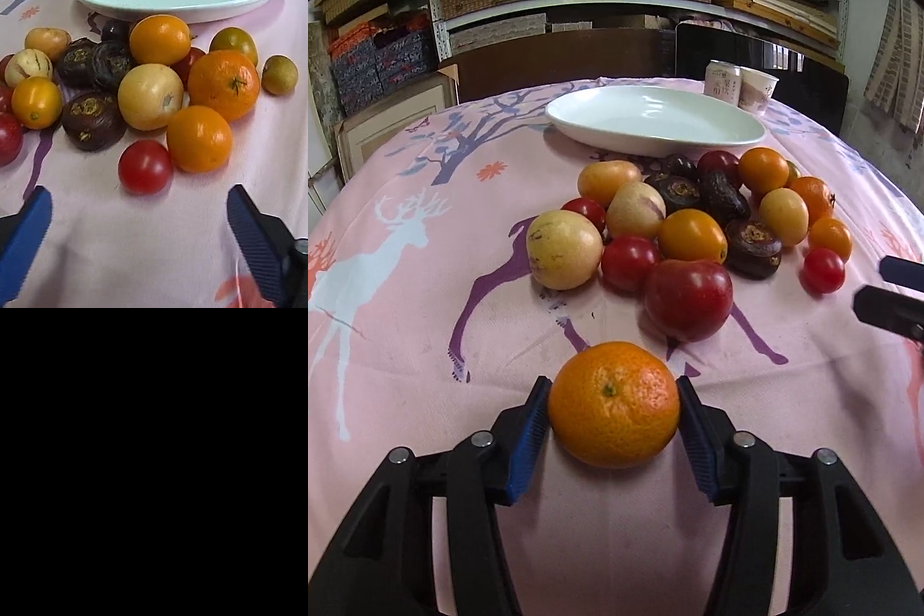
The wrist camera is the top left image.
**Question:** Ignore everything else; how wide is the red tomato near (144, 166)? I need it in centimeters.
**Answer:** 2.9 cm

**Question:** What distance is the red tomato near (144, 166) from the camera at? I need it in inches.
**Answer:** 5.7 in

